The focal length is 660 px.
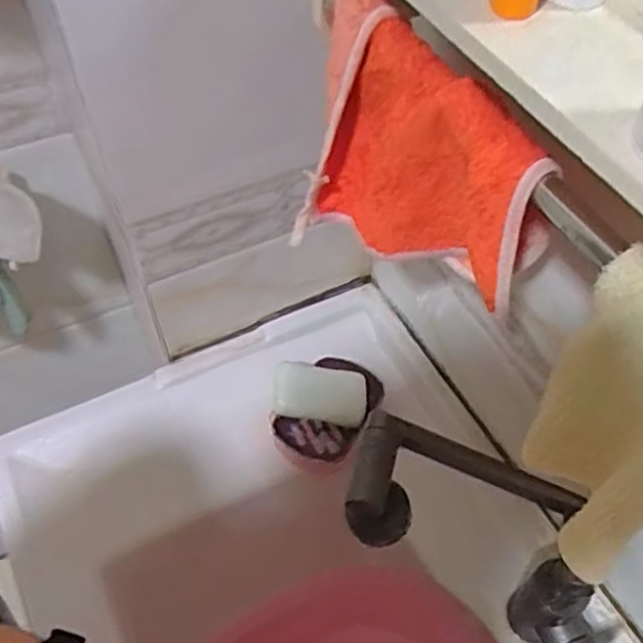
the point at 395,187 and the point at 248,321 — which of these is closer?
the point at 395,187

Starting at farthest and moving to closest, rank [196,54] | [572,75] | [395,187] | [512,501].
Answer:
1. [512,501]
2. [196,54]
3. [395,187]
4. [572,75]

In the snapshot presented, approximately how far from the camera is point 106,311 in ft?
3.376

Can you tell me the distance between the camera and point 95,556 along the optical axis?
2.190 feet

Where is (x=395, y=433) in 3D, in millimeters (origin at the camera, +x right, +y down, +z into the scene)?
(55, 84, 484)

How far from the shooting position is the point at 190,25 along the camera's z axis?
53.8 cm

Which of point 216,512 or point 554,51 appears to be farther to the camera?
point 216,512

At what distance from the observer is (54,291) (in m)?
0.965

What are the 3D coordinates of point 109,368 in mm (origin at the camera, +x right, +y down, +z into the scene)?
(-349, 80, 1098)

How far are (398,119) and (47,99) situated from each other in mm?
496

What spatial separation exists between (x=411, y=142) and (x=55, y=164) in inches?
20.95

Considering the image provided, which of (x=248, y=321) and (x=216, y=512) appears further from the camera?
(x=248, y=321)

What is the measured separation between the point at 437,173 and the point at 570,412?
17.6cm

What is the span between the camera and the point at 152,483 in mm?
701

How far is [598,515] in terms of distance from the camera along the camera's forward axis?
322 mm

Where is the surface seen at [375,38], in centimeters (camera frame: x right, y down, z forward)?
(3.7, -18.7, 45.1)

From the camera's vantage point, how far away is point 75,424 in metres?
0.714

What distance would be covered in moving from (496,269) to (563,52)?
0.391 ft

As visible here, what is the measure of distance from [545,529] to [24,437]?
550 mm

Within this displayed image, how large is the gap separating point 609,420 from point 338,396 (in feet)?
1.323

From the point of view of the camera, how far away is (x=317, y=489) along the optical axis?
2.252ft

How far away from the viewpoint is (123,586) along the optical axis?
662 mm

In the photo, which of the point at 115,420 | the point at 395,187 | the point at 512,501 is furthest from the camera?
the point at 115,420
